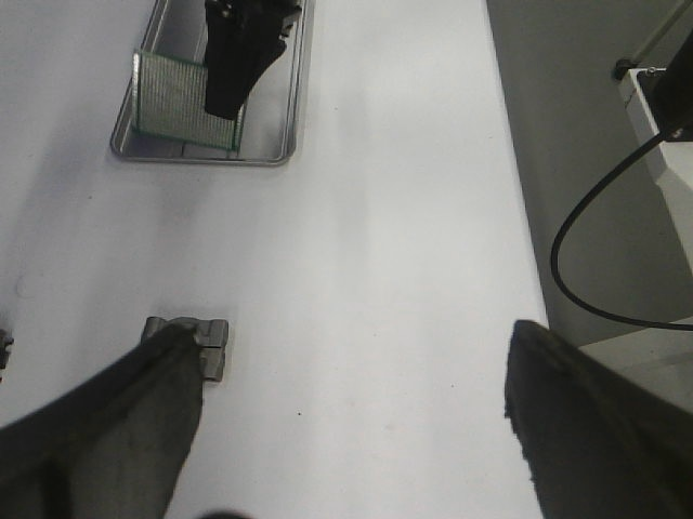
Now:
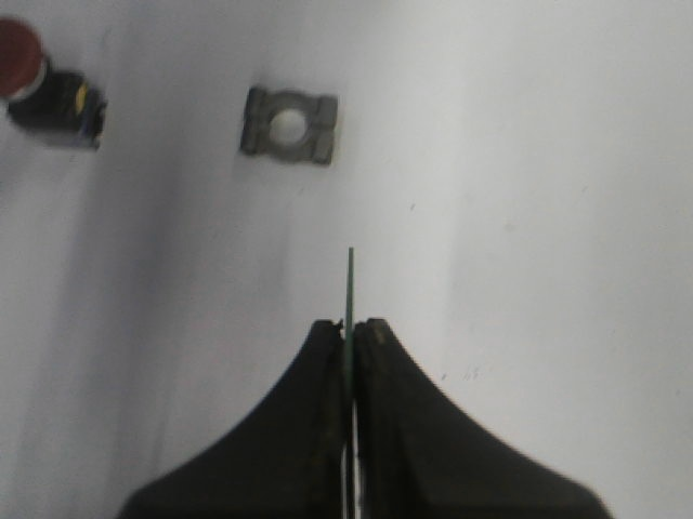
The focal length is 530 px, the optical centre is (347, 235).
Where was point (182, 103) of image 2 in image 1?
[84, 335]
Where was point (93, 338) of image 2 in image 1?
out of view
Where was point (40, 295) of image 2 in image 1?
out of view
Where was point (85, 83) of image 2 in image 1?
out of view
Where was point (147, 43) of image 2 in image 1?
[57, 284]
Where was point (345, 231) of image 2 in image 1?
[235, 447]
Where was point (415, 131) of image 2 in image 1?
[298, 343]
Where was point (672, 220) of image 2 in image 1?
hidden
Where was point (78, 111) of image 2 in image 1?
out of view
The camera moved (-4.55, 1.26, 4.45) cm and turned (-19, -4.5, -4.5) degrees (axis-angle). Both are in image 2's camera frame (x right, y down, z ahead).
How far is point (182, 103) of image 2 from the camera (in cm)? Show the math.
Same point in image 1: (84, 335)
Lens distortion: small
Without the rotation = (84, 335) rotated by (19, 4.5, 4.5) degrees = (135, 139)
Disparity in x = 135 − 182 = -47 px
Pixels from centre = 135 − 347 = -212 px
Depth = (focal length × move right − pixels from centre × move ahead) / disparity = (530 × (-4.55) − (-212) × 4.45) / (-47) = (-2411.5 − (-943.4)) / (-47) = -1468.1 / (-47) = 31.2 cm
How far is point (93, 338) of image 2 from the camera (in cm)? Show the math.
Same point in image 1: out of view, so can't triangulate
Estimated depth ≈ 29.2 cm
